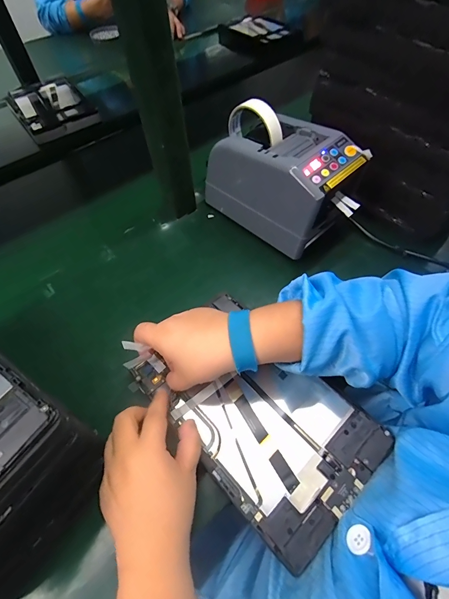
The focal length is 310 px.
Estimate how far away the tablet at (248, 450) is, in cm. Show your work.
Edges: (130, 360), (307, 567)
True size ≈ 27.9 cm
Size in pixels = √((307 - 130)² + (567 - 360)²) = 272 px
Depth = focal length · true size / size in pixels = 310 · 27.9 / 272 = 31.8 cm
